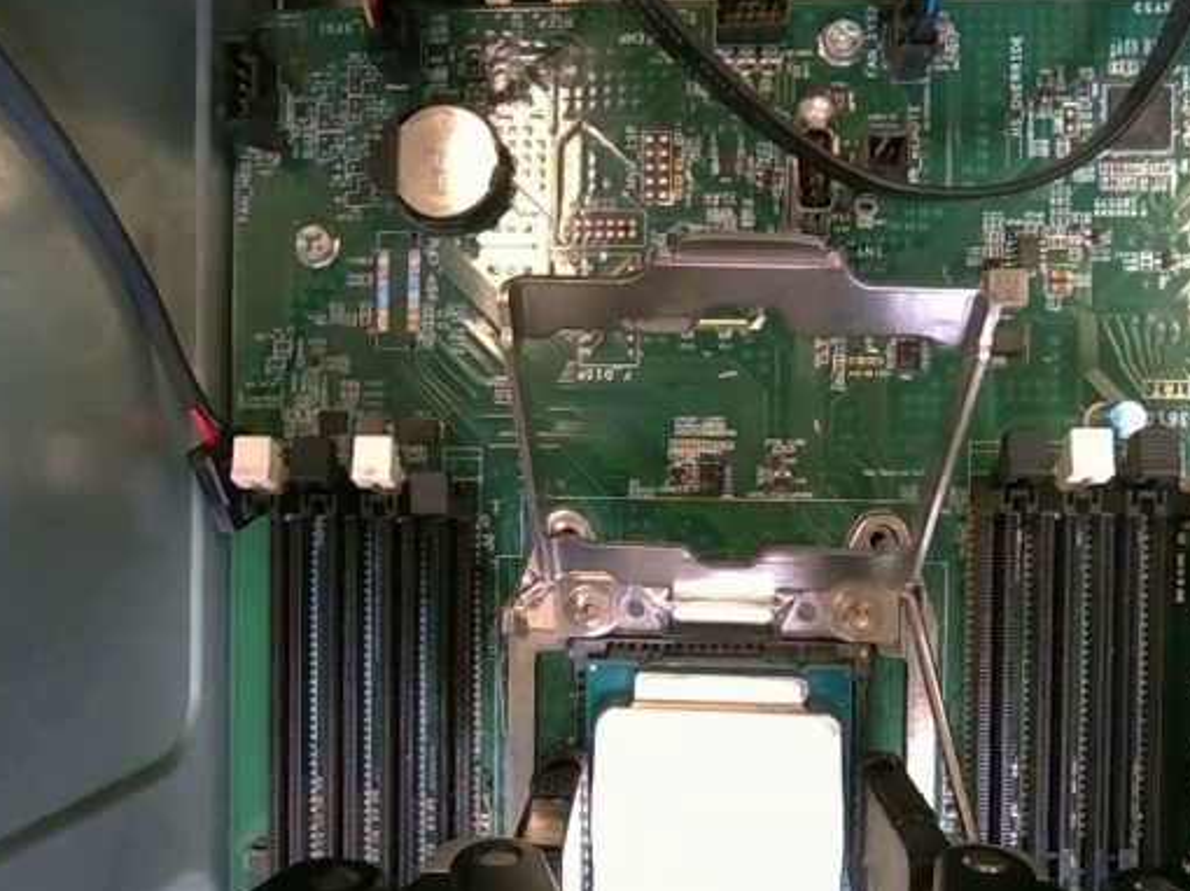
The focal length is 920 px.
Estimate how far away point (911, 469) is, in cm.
16.2
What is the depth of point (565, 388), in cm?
16.5
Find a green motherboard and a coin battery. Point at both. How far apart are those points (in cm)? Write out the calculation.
Green motherboard: at (668, 437), depth: about 16.4 cm
Coin battery: at (446, 162), depth: about 16.1 cm
Gap in the image plane: about 6.2 cm
Depth gap = 16.4 - 16.1 = 0.3 cm
Total distance = sqrt(gap in the image plane^2 + depth gap^2) = sqrt(6.2^2 + 0.3^2) = 6.2 cm
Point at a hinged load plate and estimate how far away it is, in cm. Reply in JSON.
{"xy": [747, 292], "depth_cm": 11.3}
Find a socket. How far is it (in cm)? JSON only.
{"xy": [717, 616], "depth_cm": 15.7}
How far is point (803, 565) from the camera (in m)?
0.155
